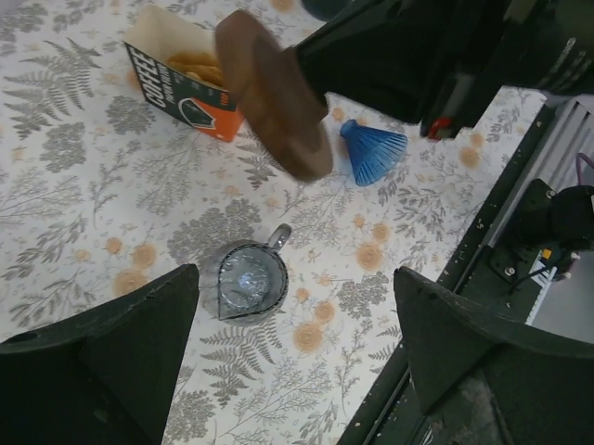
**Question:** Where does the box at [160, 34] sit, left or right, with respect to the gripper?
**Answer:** The answer is left.

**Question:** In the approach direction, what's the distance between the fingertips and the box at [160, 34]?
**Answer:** Close to 0.369 m.

